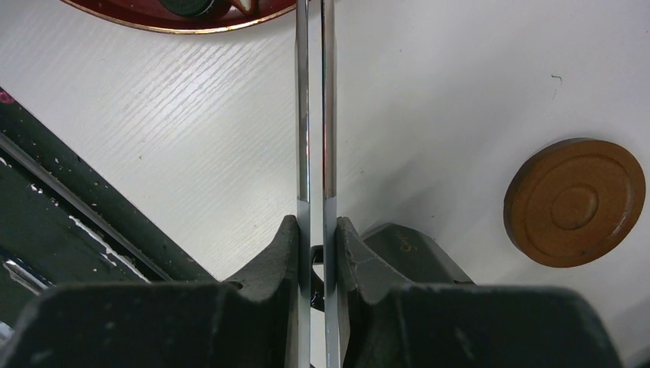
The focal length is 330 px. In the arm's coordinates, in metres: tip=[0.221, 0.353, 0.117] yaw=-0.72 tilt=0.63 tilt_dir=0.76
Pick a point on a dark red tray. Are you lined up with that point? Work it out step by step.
Dark red tray: pixel (141, 14)
Where the gripper would land, going straight down: (312, 170)
Offset right in the image ≈ -0.109 m
Offset up in the image ≈ 0.106 m
Image right, in the arm's axes = (cos(yaw), sin(yaw)) = (cos(-0.72), sin(-0.72)) = (0.752, -0.659)
Image up, in the arm's axes = (-sin(yaw), cos(yaw)) = (0.659, 0.752)
Move = offset right × image right + offset up × image up = -0.109 × (0.752, -0.659) + 0.106 × (0.659, 0.752) = (-0.012, 0.152) m
Goal = tip + move = (0.221, 0.353) + (-0.012, 0.152) = (0.209, 0.505) m
Length of the move = √((-0.012)² + 0.152²) = 0.152 m
Lined up (within 0.02 m)? 0.152 ≥ 0.02, so no
